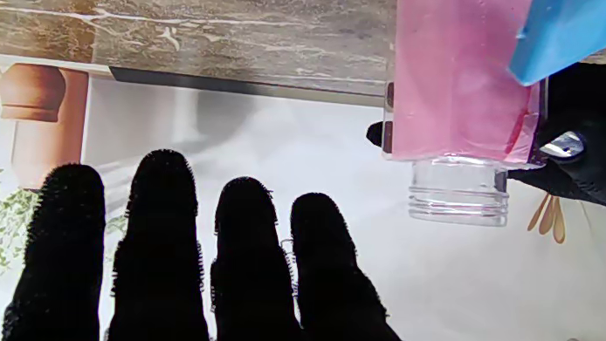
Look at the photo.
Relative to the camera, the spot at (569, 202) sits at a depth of 29.8 in.
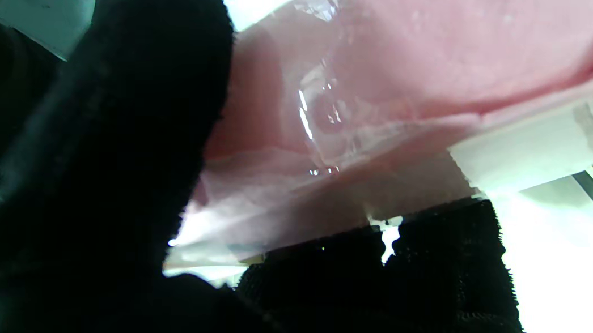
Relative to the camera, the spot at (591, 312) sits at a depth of 14.9 in.
